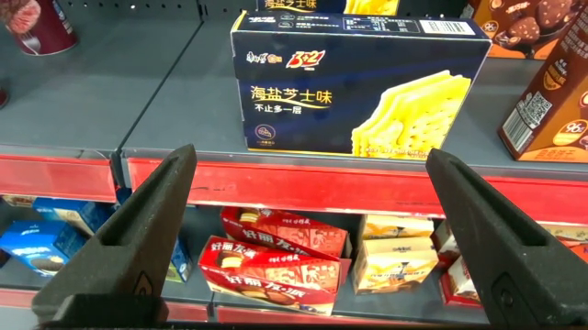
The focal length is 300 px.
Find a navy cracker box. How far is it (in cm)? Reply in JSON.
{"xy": [356, 81], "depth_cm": 19.6}
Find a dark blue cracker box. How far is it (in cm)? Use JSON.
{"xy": [43, 243], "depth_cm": 49.2}
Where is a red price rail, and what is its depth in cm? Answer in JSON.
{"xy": [290, 181], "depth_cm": 24.7}
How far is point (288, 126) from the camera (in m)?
0.227
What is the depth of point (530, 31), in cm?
32.7
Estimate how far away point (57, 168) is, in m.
0.255
